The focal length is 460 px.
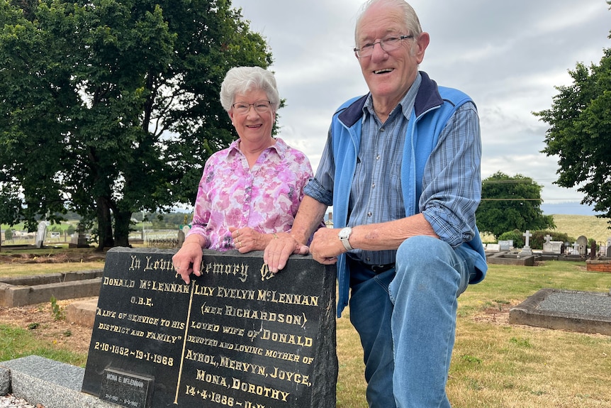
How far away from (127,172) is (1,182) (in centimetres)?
617

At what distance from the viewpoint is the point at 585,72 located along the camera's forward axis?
23.4 m

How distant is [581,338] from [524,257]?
15482 mm

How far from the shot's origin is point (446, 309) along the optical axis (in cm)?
166

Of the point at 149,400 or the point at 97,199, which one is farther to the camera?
the point at 97,199

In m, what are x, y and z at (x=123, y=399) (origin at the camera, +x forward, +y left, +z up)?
(2.81, 1.11, -1.19)

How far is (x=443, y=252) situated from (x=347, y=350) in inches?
147

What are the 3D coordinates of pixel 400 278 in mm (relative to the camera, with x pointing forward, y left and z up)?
(1723, -355, -279)

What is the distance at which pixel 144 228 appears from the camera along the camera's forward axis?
3406 centimetres

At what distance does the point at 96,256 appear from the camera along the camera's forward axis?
16.8 meters

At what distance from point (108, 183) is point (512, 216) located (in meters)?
51.9

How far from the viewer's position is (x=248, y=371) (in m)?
2.42

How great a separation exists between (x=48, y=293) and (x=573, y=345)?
319 inches

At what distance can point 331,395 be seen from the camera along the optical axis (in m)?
2.32

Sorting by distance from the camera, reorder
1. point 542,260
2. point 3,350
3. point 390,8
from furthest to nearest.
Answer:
point 542,260
point 3,350
point 390,8

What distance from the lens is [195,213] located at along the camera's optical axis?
3.12m

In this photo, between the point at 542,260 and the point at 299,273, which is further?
the point at 542,260

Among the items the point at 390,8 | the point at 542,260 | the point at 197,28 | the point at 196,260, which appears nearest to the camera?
the point at 390,8

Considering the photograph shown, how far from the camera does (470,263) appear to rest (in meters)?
2.04

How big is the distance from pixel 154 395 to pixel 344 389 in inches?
68.1

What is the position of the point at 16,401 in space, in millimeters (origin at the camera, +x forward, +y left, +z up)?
(3436, 2160, -1479)

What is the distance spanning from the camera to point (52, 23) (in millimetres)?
15742

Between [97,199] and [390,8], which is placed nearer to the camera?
[390,8]
